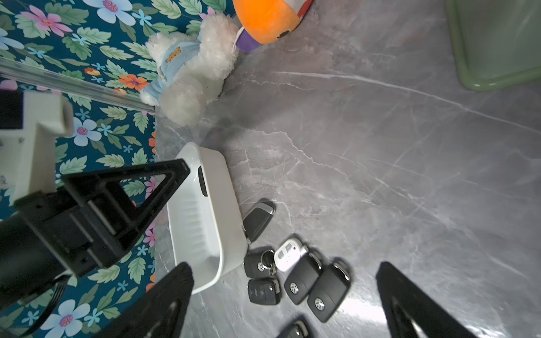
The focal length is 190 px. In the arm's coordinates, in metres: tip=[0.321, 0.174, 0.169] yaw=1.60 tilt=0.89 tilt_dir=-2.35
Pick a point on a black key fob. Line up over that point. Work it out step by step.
Black key fob: pixel (327, 293)
Where the gripper would land: (369, 228)
Gap right in the picture ≈ -0.047 m
Gap up in the picture ≈ -0.075 m
Picture right, in the arm's axes = (cos(yaw), sin(yaw)) = (cos(1.60), sin(1.60)) = (-0.029, 1.000)
Picture up, in the arm's axes = (-sin(yaw), cos(yaw)) = (-1.000, -0.029)
Move = gap right × picture right + gap up × picture up = -0.047 × (-0.029, 1.000) + (-0.075) × (-1.000, -0.029) = (0.076, -0.045) m
Target = tip + move = (0.321, 0.174) + (0.076, -0.045) = (0.397, 0.129) m
Distance to move = √(0.076² + (-0.045)²) = 0.088 m
Lined up already (within 0.02 m)? 0.088 ≥ 0.02, so no
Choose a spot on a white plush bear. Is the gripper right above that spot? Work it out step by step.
White plush bear: pixel (194, 60)
Where the gripper would land: (369, 228)
Gap right in the picture ≈ -0.272 m
Gap up in the picture ≈ 0.269 m
Picture right, in the arm's axes = (cos(yaw), sin(yaw)) = (cos(1.60), sin(1.60)) = (-0.029, 1.000)
Picture up, in the arm's axes = (-sin(yaw), cos(yaw)) = (-1.000, -0.029)
Move = gap right × picture right + gap up × picture up = -0.272 × (-0.029, 1.000) + 0.269 × (-1.000, -0.029) = (-0.261, -0.280) m
Target = tip + move = (0.321, 0.174) + (-0.261, -0.280) = (0.060, -0.106) m
Distance to move = √((-0.261)² + (-0.280)²) = 0.383 m
Lined up (within 0.02 m)? 0.383 ≥ 0.02, so no
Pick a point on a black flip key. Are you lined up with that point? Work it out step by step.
Black flip key: pixel (263, 289)
Where the gripper would land: (369, 228)
Gap right in the picture ≈ -0.151 m
Gap up in the picture ≈ -0.100 m
Picture right, in the arm's axes = (cos(yaw), sin(yaw)) = (cos(1.60), sin(1.60)) = (-0.029, 1.000)
Picture up, in the arm's axes = (-sin(yaw), cos(yaw)) = (-1.000, -0.029)
Move = gap right × picture right + gap up × picture up = -0.151 × (-0.029, 1.000) + (-0.100) × (-1.000, -0.029) = (0.104, -0.148) m
Target = tip + move = (0.321, 0.174) + (0.104, -0.148) = (0.425, 0.026) m
Distance to move = √(0.104² + (-0.148)²) = 0.181 m
Lined up (within 0.02 m)? 0.181 ≥ 0.02, so no
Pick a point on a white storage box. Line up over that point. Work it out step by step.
White storage box: pixel (205, 221)
Where the gripper would land: (369, 228)
Gap right in the picture ≈ -0.340 m
Gap up in the picture ≈ -0.023 m, ignoring height (the point only appears above the landing spot because of the viewpoint)
Picture right, in the arm's axes = (cos(yaw), sin(yaw)) = (cos(1.60), sin(1.60)) = (-0.029, 1.000)
Picture up, in the arm's axes = (-sin(yaw), cos(yaw)) = (-1.000, -0.029)
Move = gap right × picture right + gap up × picture up = -0.340 × (-0.029, 1.000) + (-0.023) × (-1.000, -0.029) = (0.033, -0.339) m
Target = tip + move = (0.321, 0.174) + (0.033, -0.339) = (0.354, -0.165) m
Distance to move = √(0.033² + (-0.339)²) = 0.341 m
Lined up already (within 0.02 m)? 0.341 ≥ 0.02, so no
